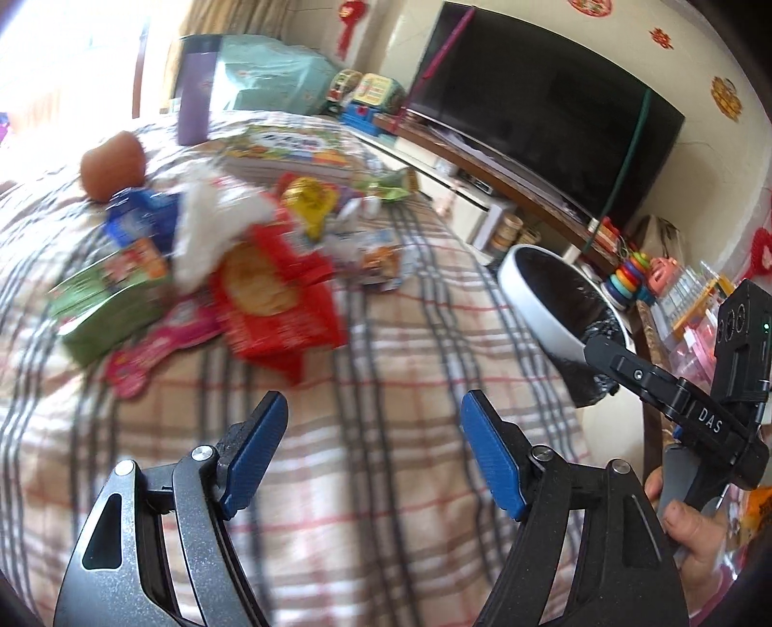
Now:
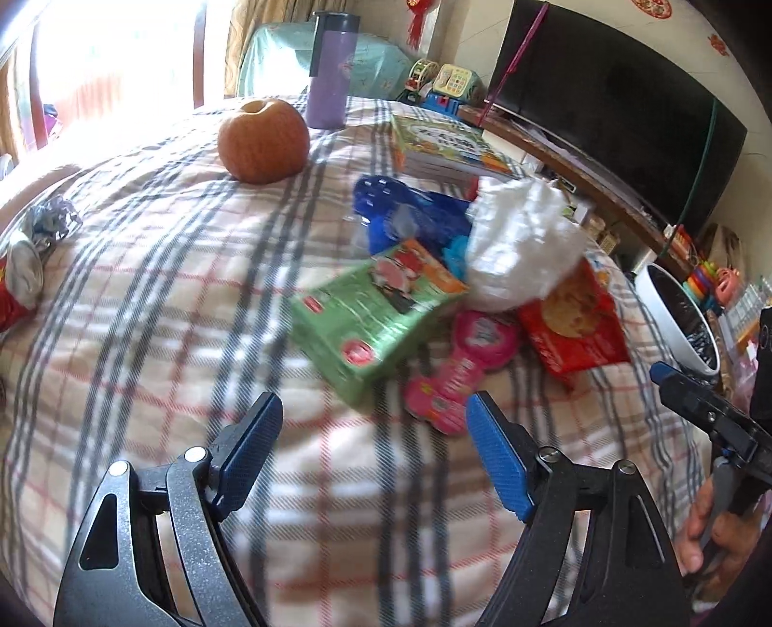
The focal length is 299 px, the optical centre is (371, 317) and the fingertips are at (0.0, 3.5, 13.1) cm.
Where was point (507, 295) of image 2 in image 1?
[189, 274]
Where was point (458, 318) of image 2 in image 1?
[167, 301]
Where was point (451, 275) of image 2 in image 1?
[161, 263]
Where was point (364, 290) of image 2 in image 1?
[90, 281]
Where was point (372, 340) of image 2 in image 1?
[77, 317]
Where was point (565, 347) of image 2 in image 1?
[255, 326]
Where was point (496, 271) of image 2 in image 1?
[183, 254]
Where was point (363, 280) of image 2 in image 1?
[92, 275]
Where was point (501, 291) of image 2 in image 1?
[185, 272]
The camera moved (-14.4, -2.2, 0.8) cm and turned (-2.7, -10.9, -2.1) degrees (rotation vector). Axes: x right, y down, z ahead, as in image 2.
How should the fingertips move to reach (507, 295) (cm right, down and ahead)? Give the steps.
Match in image 1: (189, 274)
Lens distortion: too large to triangulate
Depth ≈ 14.8 cm
Right of the camera ≈ 7.3 cm
Down from the camera ≈ -1.2 cm
From the fingertips = (right, down, depth) - fingertips = (7.3, -1.2, 14.8) - (0.0, 3.5, 13.1) = (7.3, -4.7, 1.7) cm
Would the fingertips close on that exact spot? no
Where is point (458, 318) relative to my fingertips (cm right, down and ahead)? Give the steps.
Match in image 1: (167, 301)
Lens distortion: too large to triangulate
Depth ≈ 16.7 cm
Right of the camera = (x - centre x) · depth / focal length = (458 - 371) · 16.7 / 299 = 4.9 cm
Down from the camera = (y - centre y) · depth / focal length = (318 - 317) · 16.7 / 299 = 0.1 cm
From the fingertips = (right, down, depth) - fingertips = (4.9, 0.1, 16.7) - (0.0, 3.5, 13.1) = (4.9, -3.4, 3.6) cm
Would the fingertips close on that exact spot? no
